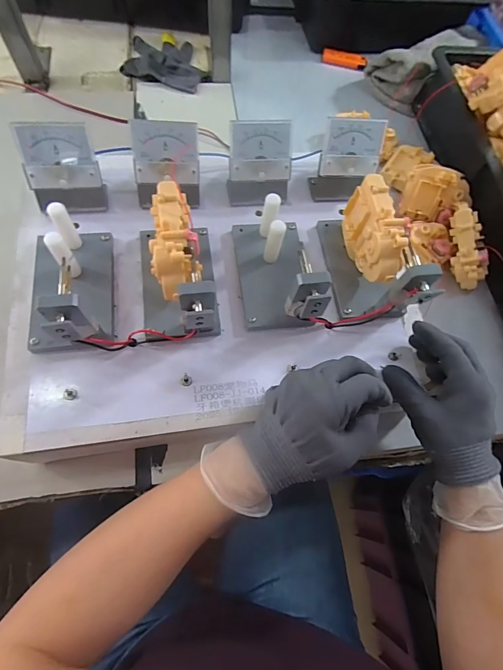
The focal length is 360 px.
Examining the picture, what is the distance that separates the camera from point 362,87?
0.621m

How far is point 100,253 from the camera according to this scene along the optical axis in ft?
1.171

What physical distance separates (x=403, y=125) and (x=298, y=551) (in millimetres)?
664

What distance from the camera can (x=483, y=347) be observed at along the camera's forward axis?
1.493ft

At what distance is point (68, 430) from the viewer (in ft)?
0.972

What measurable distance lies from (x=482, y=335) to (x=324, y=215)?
25.2cm

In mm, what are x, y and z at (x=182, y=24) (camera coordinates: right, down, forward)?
(-131, -588, 686)

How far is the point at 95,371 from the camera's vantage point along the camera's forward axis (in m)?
0.316

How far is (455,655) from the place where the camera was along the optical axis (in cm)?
29.8

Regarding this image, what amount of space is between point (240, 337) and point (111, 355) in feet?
0.389

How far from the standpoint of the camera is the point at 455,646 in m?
0.298

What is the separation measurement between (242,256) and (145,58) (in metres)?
0.446

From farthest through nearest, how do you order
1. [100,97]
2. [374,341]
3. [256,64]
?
[256,64], [100,97], [374,341]

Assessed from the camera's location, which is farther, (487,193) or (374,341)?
(487,193)

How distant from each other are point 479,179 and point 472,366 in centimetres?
31.1

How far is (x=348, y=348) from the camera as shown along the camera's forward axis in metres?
0.354

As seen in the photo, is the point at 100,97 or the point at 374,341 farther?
the point at 100,97

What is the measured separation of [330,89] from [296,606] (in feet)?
2.537

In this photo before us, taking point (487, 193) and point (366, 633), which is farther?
point (366, 633)

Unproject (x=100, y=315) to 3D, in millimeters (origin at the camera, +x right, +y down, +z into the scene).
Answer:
(-136, -17, 327)

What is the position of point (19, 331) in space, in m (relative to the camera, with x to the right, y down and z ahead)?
(-0.208, -0.003, 0.325)

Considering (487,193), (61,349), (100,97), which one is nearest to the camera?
(61,349)

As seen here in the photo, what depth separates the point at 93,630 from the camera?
235 mm
